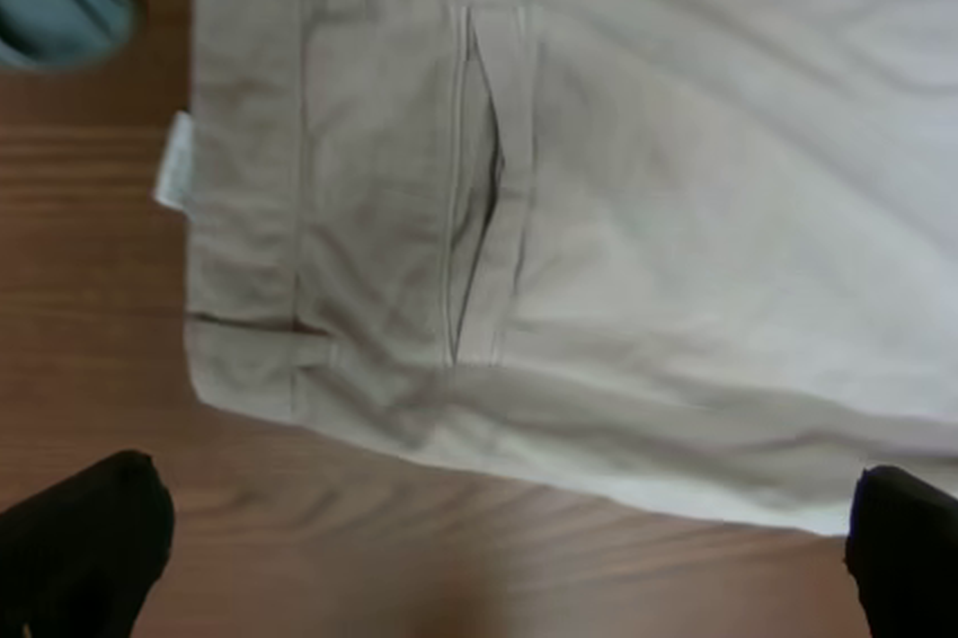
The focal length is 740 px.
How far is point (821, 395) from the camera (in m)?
0.307
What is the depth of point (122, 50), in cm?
25.1
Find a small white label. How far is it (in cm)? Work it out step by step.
Pixel: (174, 176)
Opposite edges: (169, 206), (187, 113)
Size in pixels = sqrt((187 - 169)^2 + (206 - 113)^2) = 95 px
Physical size: about 3.6 cm
Distance = focal length * physical size / size in pixels = 740 * 3.6 / 95 = 28.0 cm
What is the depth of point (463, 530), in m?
0.337
